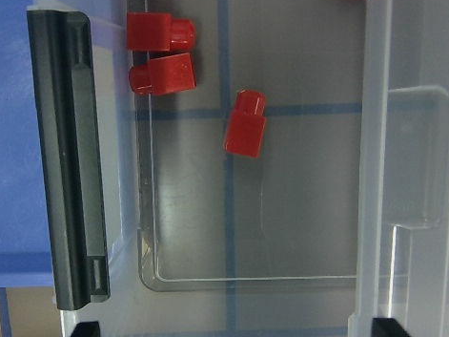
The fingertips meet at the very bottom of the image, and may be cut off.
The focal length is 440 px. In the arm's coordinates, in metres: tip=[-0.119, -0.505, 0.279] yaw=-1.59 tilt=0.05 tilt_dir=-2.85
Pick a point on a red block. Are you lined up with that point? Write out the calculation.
Red block: pixel (246, 125)
Going straight down, the gripper lands at: (209, 184)
Error right in the picture ≈ 0.033 m
Error up in the picture ≈ 0.059 m
Picture right, in the arm's axes = (cos(yaw), sin(yaw)) = (cos(-1.59), sin(-1.59)) = (-0.019, -1.000)
Picture up, in the arm's axes = (-sin(yaw), cos(yaw)) = (1.000, -0.019)
Move = error right × picture right + error up × picture up = 0.033 × (-0.019, -1.000) + 0.059 × (1.000, -0.019) = (0.058, -0.034) m
New position = tip + move = (-0.119, -0.505) + (0.058, -0.034) = (-0.061, -0.539) m
Distance to move = √(0.058² + (-0.034)²) = 0.067 m
Lined up (within 0.02 m)? 0.067 ≥ 0.02, so no
